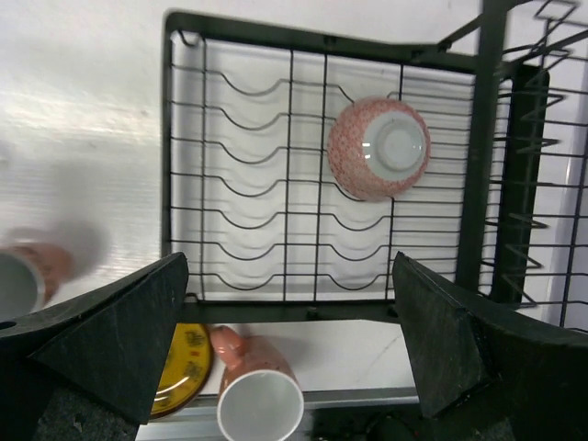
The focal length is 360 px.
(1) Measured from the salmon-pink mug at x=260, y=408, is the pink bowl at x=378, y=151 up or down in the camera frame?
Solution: up
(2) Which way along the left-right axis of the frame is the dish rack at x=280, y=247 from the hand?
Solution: left
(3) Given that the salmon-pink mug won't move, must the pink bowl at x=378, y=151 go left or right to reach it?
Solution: left
